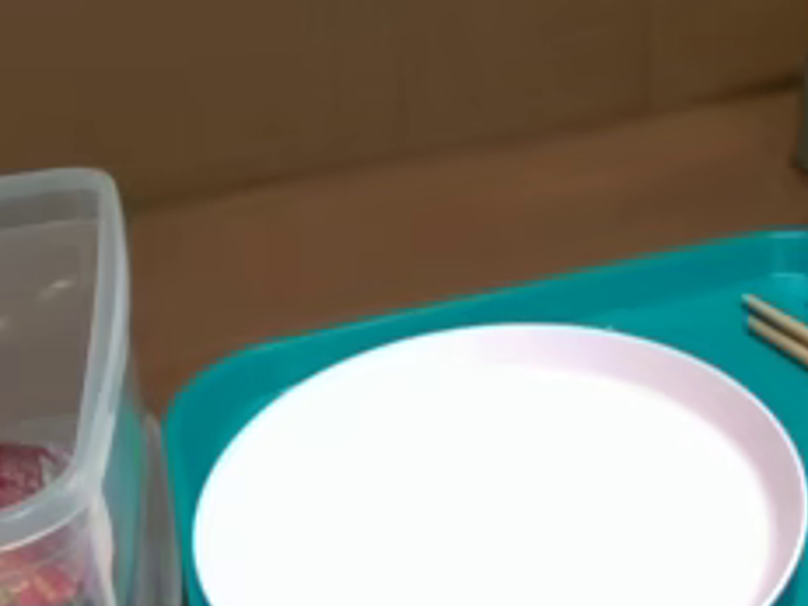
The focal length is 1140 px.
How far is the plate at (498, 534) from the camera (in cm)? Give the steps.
Physical size: about 18.2 cm
Edge pixels: (194, 534), (802, 534)
Apparent size = 802 - 194 = 608 px
Depth = focal length * physical size / apparent size = 1140 * 18.2 / 608 = 34.1 cm
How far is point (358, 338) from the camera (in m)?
0.441
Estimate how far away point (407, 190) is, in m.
0.589
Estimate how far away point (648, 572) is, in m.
0.342
